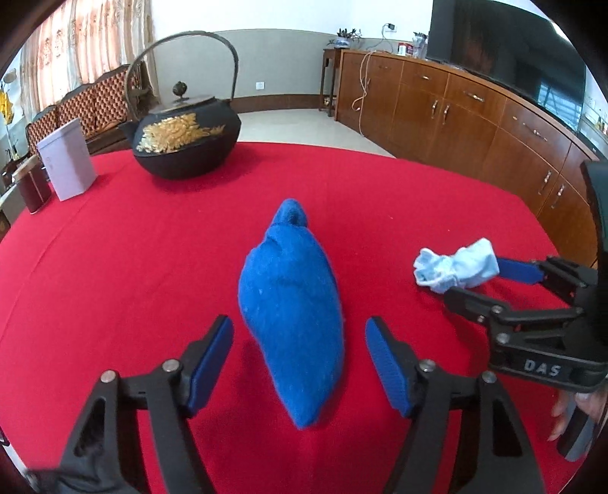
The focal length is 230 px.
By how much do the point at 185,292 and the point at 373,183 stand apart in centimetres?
23.3

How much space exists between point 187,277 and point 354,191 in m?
0.189

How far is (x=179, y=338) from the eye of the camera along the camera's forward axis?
0.127m

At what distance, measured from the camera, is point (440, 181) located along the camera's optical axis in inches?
11.33

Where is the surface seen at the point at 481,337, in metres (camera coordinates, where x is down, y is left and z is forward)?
(0.060, -0.141, 0.129)

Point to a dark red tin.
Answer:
(34,189)

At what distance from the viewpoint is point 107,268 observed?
157mm

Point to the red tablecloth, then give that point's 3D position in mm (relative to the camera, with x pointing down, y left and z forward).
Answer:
(152, 246), at (-11, 128, 177)

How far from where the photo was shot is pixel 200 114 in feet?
0.668

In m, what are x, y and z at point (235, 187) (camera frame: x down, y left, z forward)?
(-0.078, 0.068, 0.239)

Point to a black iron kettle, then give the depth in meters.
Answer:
(186, 140), 0.203 meters

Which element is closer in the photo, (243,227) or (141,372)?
(141,372)

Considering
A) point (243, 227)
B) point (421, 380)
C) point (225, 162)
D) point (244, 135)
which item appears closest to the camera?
point (421, 380)

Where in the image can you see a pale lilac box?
(67, 163)

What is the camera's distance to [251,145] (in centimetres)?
32.4

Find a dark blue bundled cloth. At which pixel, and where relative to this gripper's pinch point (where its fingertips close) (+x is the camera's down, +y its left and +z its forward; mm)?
(293,304), offset (-14, 2, -27)

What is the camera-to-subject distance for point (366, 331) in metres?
0.115

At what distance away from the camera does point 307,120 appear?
6.228ft

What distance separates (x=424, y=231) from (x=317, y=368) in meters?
0.177

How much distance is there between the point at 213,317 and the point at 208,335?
1.94 inches

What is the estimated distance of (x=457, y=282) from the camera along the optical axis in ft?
0.454

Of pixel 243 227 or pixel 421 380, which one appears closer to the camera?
pixel 421 380
